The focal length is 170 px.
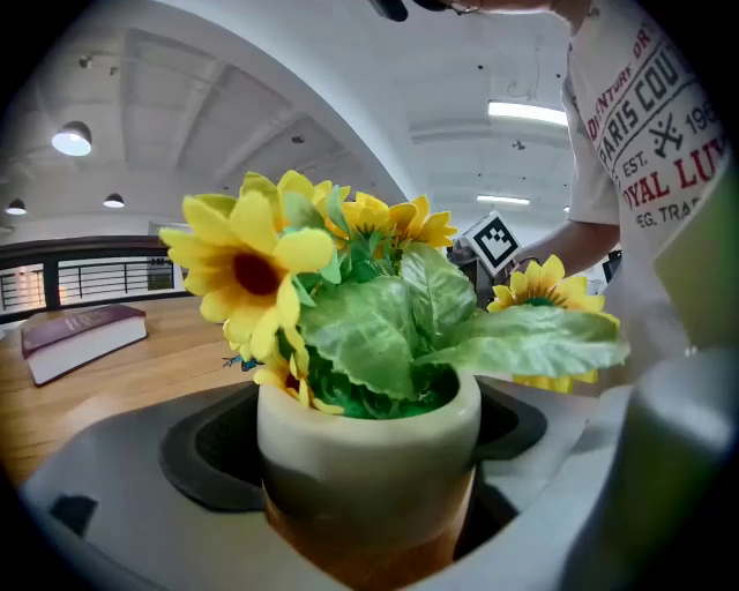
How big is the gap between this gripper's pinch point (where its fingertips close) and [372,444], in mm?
65

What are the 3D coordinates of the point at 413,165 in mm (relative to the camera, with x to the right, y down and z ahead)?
(879, -2368, 2702)

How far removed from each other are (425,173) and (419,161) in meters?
0.449

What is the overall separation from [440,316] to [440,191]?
16.352 feet

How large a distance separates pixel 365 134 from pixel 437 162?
8.022ft

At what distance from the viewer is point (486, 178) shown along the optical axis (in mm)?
2920

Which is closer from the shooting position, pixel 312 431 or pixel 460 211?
pixel 312 431

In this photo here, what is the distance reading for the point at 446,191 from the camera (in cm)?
382.2

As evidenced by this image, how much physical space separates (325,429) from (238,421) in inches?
1.66

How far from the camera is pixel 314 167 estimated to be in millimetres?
3414

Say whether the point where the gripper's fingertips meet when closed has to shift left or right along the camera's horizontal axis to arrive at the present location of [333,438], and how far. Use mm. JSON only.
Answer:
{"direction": "left", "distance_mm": 19}

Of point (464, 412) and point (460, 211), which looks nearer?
point (464, 412)

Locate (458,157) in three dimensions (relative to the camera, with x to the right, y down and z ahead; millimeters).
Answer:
(1791, -2647, 2604)

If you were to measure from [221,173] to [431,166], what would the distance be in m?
5.108

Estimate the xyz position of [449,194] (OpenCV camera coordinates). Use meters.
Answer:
(2.193, -2.631, 3.939)

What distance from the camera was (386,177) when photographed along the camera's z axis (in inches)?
74.67

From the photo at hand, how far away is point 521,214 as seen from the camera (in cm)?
333.9

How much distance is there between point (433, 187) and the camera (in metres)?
3.781

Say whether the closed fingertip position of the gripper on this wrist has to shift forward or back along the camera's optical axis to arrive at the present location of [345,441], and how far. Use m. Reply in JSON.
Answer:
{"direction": "back", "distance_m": 0.064}

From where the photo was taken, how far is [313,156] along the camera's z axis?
300.1 cm

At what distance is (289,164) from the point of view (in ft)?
10.666

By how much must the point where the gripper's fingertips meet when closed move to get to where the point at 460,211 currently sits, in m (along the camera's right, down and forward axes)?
(2.571, -2.331, 4.062)

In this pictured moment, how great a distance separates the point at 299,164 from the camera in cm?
326.9

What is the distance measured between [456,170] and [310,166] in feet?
10.628

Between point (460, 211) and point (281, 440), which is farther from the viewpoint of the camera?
point (460, 211)
